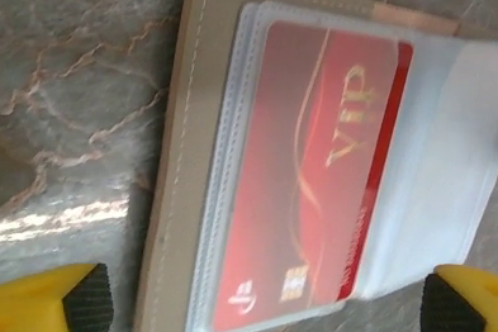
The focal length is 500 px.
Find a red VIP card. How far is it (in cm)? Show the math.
Position in the image: (330, 89)
Opposite edges: (283, 314), (342, 32)
Apparent size = sqrt((342 - 283)^2 + (314 - 32)^2) = 288 px
True size ≈ 8.5 cm
Depth = focal length * true size / apparent size = 500 * 8.5 / 288 = 14.8 cm
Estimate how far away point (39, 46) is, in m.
0.099
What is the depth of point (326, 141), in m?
0.139
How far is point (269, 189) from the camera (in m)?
0.132
